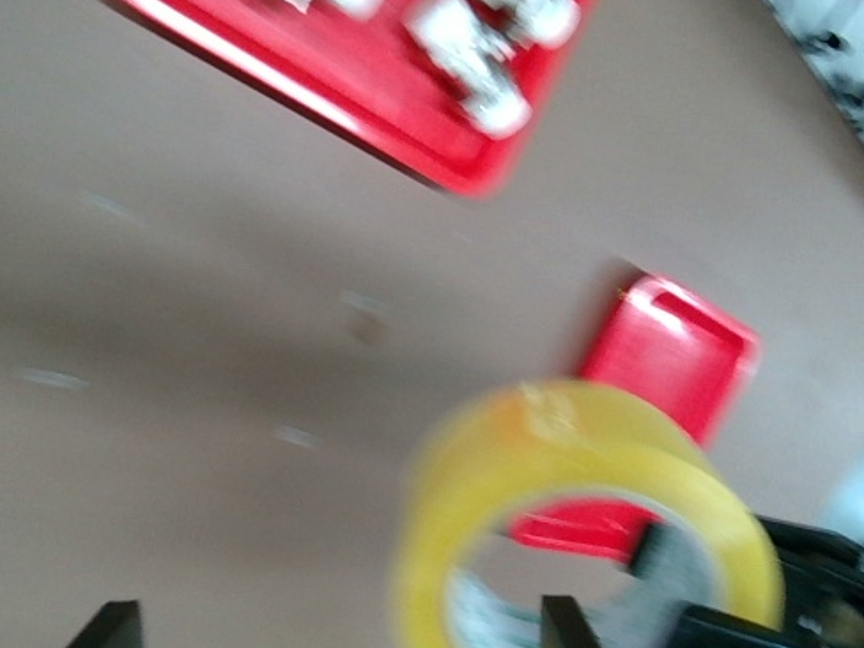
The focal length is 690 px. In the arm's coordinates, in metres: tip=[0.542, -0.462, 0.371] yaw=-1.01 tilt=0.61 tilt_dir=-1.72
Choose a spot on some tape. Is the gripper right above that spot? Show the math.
Tape: pixel (526, 447)
Spot straight below the gripper: (106, 227)
Error right in the picture ≈ 0.118 m
Error up in the picture ≈ -0.039 m
Picture right, in the arm's axes = (cos(yaw), sin(yaw)) = (cos(-1.01), sin(-1.01)) = (0.532, -0.847)
Picture up, in the arm's axes = (-sin(yaw), cos(yaw)) = (0.847, 0.532)
Move = error right · picture right + error up · picture up = 0.118 · (0.532, -0.847) + (-0.039) · (0.847, 0.532) = (0.030, -0.121) m
Target = tip + move = (0.542, -0.462) + (0.030, -0.121) = (0.572, -0.583) m
Length of the move = √(0.030² + (-0.121)²) = 0.125 m
Lined up (within 0.02 m)? 0.125 ≥ 0.02, so no
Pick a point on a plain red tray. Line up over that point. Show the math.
Plain red tray: pixel (360, 78)
Spot straight below the gripper: (106, 227)
Error right in the picture ≈ 0.198 m
Error up in the picture ≈ 0.081 m
Picture right, in the arm's axes = (cos(yaw), sin(yaw)) = (cos(-1.01), sin(-1.01)) = (0.532, -0.847)
Picture up, in the arm's axes = (-sin(yaw), cos(yaw)) = (0.847, 0.532)
Move = error right · picture right + error up · picture up = 0.198 · (0.532, -0.847) + 0.081 · (0.847, 0.532) = (0.174, -0.125) m
Target = tip + move = (0.542, -0.462) + (0.174, -0.125) = (0.716, -0.587) m
Length of the move = √(0.174² + (-0.125)²) = 0.214 m
Lined up before the move (within 0.02 m)? 0.214 ≥ 0.02, so no
